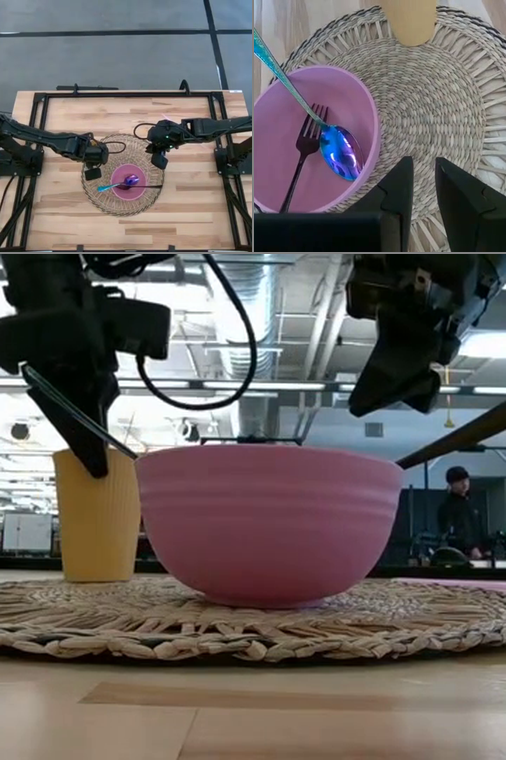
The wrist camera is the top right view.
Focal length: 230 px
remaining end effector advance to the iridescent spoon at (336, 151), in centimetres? 12.7cm
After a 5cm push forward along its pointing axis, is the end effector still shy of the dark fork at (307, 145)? Yes
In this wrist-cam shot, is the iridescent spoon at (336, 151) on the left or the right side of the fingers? Left
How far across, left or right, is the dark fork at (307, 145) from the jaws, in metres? Left 0.118m
